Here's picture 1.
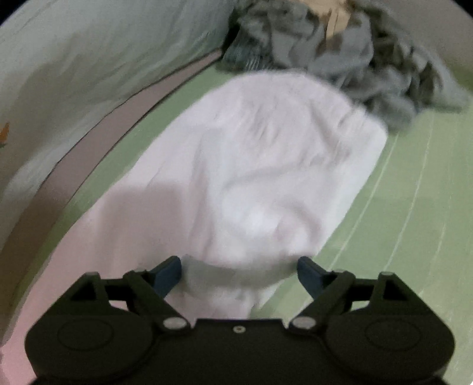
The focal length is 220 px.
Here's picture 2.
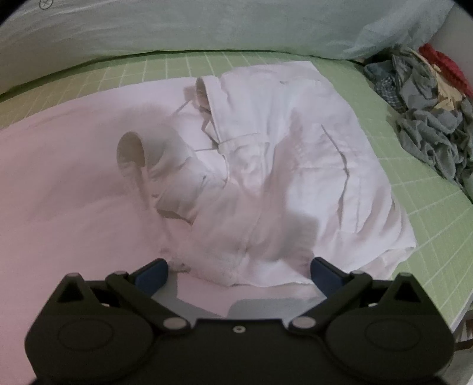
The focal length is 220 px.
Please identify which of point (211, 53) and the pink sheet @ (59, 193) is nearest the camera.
the pink sheet @ (59, 193)
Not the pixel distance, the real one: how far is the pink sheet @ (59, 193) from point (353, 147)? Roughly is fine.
283 millimetres
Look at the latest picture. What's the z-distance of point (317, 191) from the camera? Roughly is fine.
155 millimetres
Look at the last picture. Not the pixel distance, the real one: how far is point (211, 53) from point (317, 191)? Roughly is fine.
369 millimetres
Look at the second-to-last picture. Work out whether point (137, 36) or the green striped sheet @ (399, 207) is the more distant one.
point (137, 36)
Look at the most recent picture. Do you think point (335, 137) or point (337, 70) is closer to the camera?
point (335, 137)
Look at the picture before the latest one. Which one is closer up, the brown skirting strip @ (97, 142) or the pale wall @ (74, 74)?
the pale wall
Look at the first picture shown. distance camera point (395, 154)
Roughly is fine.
212 millimetres
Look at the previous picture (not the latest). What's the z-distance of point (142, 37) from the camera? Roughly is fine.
253 millimetres
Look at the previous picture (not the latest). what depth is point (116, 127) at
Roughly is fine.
307 millimetres
